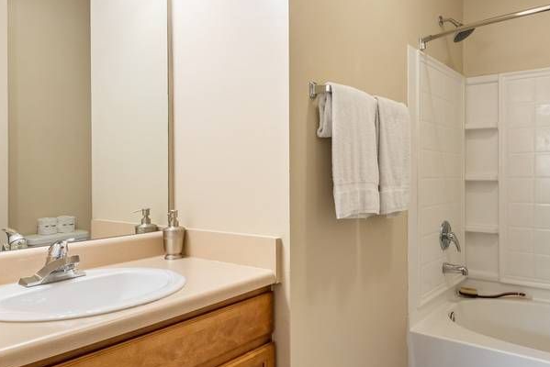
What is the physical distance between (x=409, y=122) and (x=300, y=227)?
739 millimetres

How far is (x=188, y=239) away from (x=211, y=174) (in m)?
0.27

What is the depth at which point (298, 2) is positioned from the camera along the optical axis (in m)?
1.45

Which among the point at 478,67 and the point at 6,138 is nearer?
the point at 6,138

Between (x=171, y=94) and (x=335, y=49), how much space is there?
0.68m

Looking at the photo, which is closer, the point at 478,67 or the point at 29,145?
the point at 29,145

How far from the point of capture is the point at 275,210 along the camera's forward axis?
1470 millimetres

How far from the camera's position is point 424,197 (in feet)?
7.22

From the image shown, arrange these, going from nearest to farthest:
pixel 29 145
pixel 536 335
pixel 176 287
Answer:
pixel 176 287, pixel 29 145, pixel 536 335

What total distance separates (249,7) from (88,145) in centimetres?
74

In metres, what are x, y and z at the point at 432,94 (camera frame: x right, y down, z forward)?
(0.85, -0.48, 2.26)

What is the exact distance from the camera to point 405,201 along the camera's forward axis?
175 cm

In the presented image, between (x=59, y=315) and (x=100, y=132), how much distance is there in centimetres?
82

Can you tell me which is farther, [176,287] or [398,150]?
[398,150]

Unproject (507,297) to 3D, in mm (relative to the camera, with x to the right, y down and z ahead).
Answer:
(1366, 675, 2420)

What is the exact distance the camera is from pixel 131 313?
1.08 m

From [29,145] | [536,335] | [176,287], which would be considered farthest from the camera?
[536,335]

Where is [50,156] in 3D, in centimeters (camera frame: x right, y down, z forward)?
(-72, -9, 158)

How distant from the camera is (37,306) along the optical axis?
1.31 meters

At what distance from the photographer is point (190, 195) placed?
5.78ft

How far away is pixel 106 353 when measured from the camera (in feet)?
3.46

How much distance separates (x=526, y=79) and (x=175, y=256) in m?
2.17

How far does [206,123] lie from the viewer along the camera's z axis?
1.70 metres
